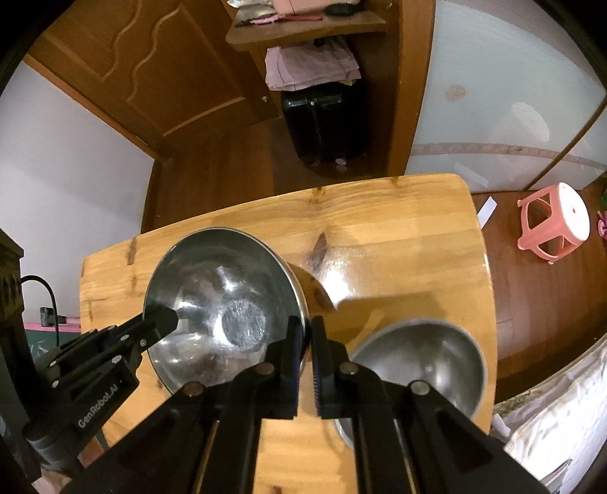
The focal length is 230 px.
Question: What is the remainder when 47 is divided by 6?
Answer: The remainder is 5

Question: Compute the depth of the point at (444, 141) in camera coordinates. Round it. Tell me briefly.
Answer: Close to 48 centimeters.

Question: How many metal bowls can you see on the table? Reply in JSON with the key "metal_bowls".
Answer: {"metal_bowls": 2}

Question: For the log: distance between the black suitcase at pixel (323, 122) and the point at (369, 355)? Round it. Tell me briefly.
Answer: I'd say 72 centimeters.

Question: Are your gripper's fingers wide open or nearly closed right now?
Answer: Nearly closed

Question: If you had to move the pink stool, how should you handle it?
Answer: Grip it firmly by its frame and lift it upright so it doesn't tip or scrape the floor.

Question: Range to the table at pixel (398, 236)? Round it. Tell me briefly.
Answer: 19 centimeters.

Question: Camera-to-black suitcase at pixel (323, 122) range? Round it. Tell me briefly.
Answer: Somewhere near 65 centimeters.

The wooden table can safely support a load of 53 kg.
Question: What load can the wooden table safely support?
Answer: The wooden table can safely support 53 kg.

